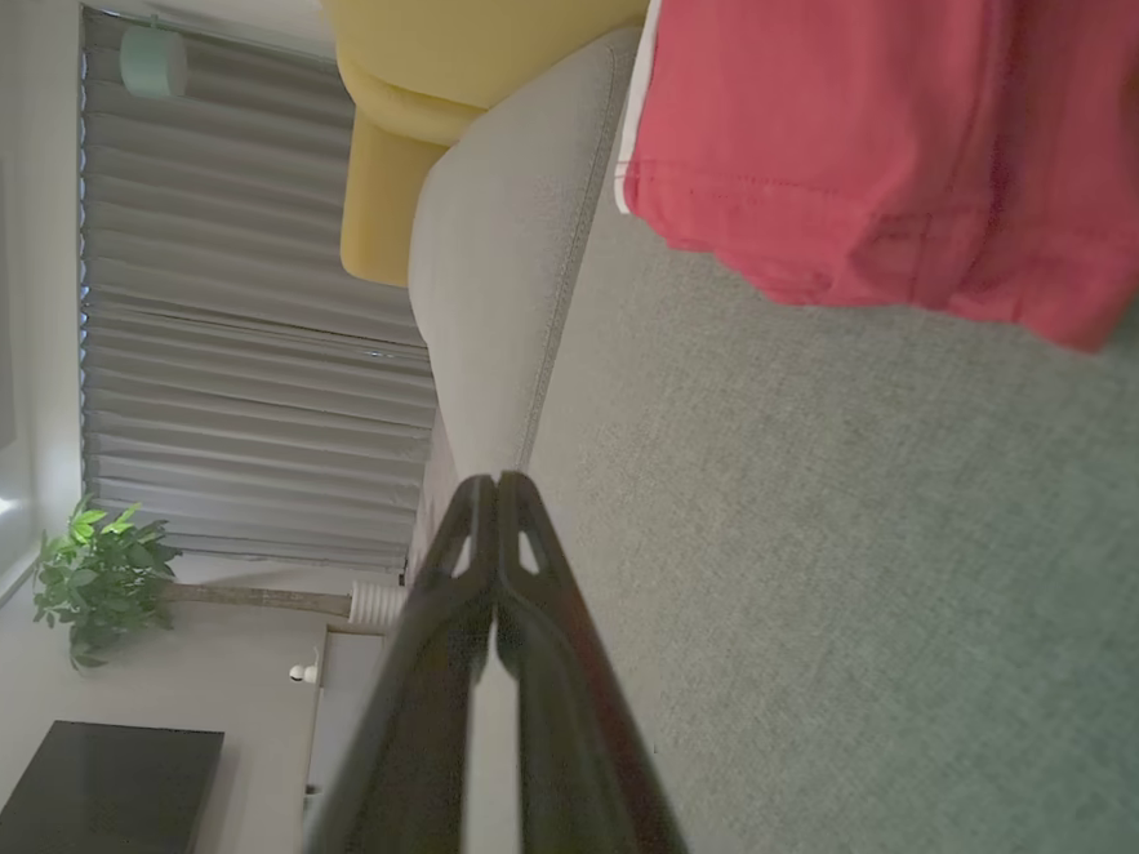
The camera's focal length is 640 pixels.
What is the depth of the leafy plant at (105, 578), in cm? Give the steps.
Real size ~ 72.3 cm
Edges: (96, 665), (112, 520)
Size in pixels = sqrt((112 - 96)**2 + (665 - 520)**2) = 146 px
Depth = focal length * real size / size in pixels = 640 * 72.3 / 146 = 316.9 cm
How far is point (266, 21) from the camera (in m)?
2.672
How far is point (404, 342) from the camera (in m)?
3.807
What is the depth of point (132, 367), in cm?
368.2
